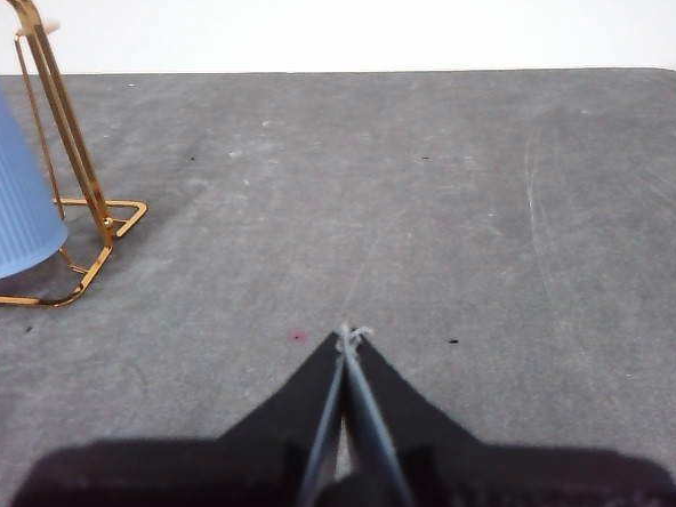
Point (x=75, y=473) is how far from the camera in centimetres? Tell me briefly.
Estimated at 5.3 cm.
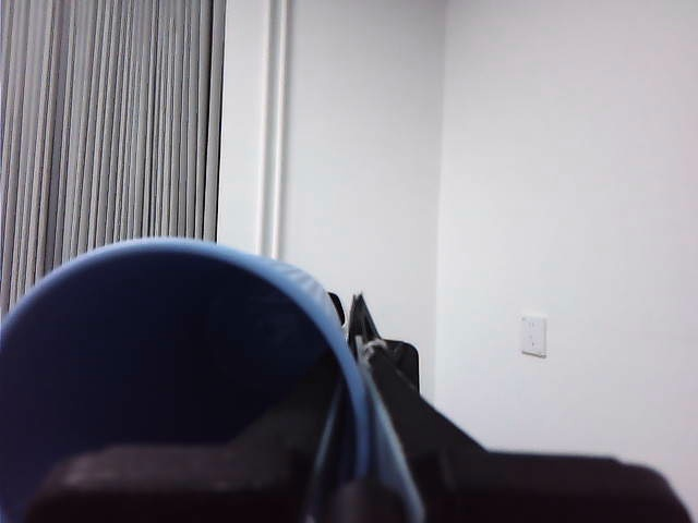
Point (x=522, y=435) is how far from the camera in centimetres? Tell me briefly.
Estimated at 126.4 cm.
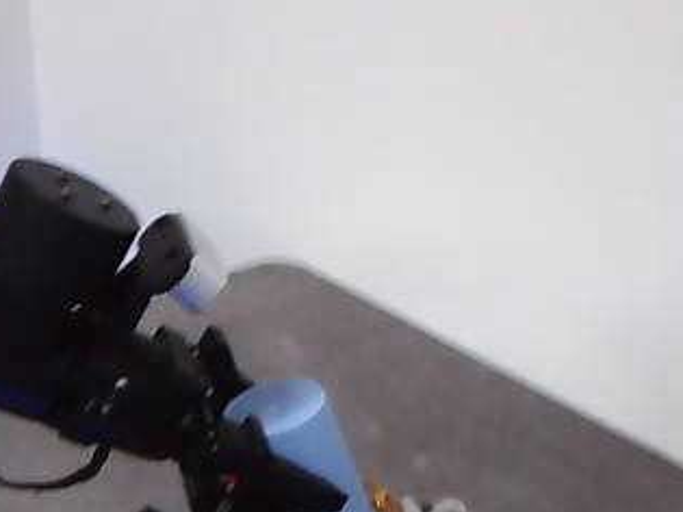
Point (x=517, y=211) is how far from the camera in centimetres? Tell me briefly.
Estimated at 97.9 cm.
